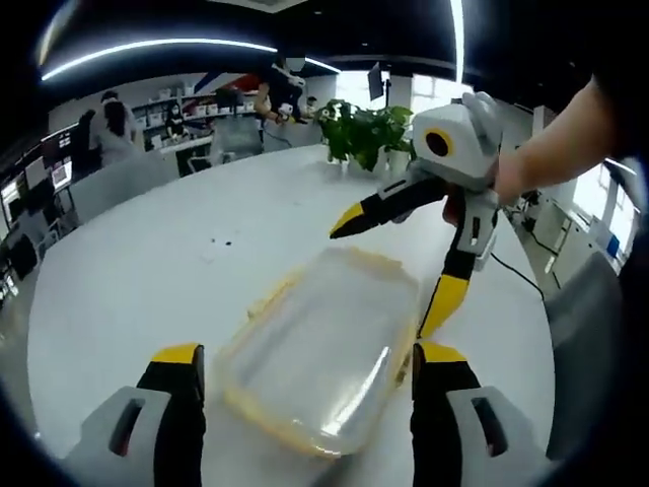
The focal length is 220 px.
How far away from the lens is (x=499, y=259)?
13.48 inches

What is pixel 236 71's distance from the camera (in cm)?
353.2

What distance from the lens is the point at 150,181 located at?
25.97 inches

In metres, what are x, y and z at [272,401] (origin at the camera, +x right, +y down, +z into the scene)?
(-0.046, 0.152, 0.169)

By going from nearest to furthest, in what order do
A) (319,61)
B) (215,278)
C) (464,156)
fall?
(464,156) → (215,278) → (319,61)

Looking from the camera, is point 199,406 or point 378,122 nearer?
point 199,406

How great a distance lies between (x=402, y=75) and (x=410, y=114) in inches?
212.87

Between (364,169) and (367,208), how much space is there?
1.901 feet

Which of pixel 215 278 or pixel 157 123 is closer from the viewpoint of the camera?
pixel 215 278

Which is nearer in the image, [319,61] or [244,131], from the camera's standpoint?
[244,131]

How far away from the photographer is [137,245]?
0.335 metres

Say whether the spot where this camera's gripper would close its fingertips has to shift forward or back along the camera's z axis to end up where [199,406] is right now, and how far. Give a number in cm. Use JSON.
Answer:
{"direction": "back", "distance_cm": 6.6}

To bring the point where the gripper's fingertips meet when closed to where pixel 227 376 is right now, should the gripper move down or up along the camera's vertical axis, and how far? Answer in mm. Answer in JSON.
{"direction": "down", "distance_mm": 69}

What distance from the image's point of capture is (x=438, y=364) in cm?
7.5

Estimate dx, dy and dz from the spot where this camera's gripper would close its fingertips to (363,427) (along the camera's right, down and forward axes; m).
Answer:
(0.045, 0.123, 0.025)

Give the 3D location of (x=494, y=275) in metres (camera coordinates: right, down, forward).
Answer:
(0.327, 0.054, 0.300)

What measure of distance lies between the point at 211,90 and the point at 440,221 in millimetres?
5435

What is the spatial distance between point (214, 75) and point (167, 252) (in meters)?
5.427

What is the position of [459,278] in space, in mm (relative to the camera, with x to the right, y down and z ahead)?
(99, 22, 127)

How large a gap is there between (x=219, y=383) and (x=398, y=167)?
766 millimetres

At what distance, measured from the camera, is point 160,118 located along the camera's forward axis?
116.90 inches

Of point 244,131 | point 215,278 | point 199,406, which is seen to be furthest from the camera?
point 244,131

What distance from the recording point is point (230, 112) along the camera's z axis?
3.186 metres

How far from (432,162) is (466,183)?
0.038 metres

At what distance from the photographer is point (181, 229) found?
1.272 feet

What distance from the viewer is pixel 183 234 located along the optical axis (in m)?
0.373

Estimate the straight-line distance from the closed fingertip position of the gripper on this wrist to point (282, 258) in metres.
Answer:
0.210
